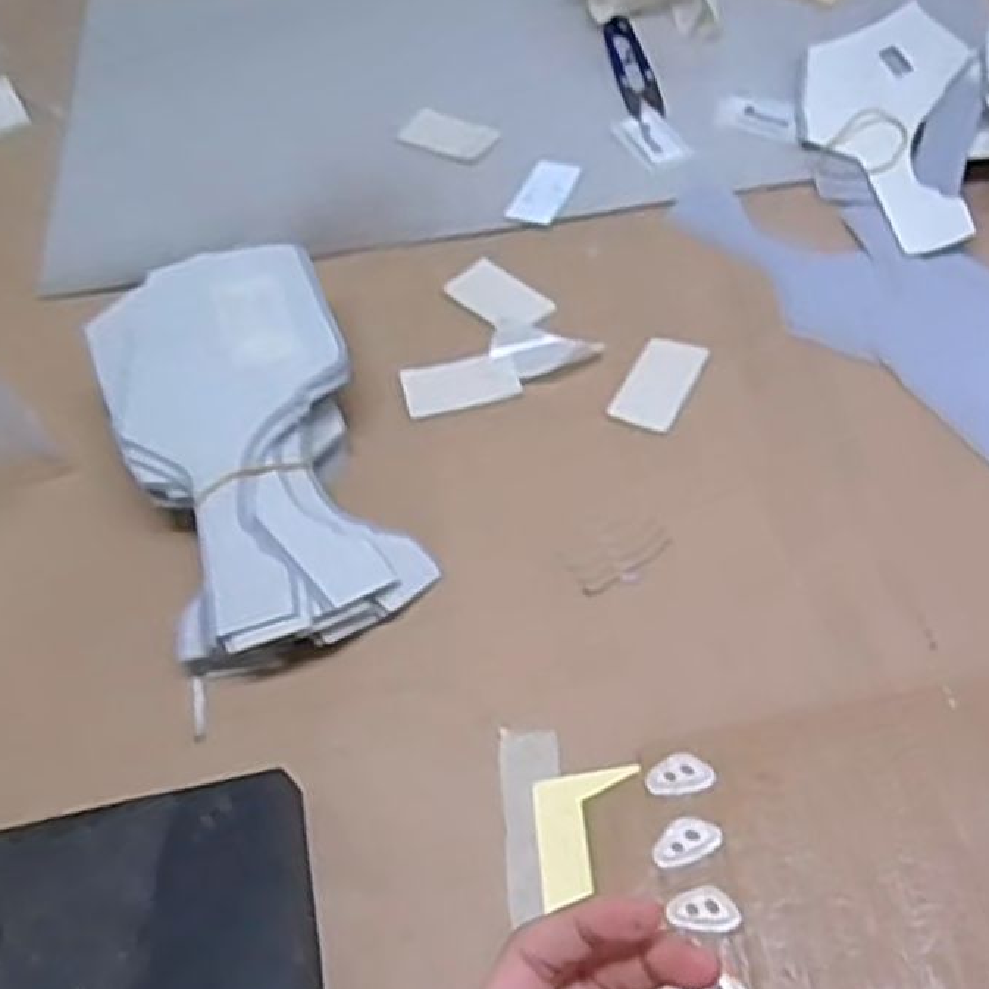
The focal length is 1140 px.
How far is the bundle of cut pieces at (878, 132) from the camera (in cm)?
63.0
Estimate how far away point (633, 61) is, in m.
0.69
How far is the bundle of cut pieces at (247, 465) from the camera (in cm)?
50.8
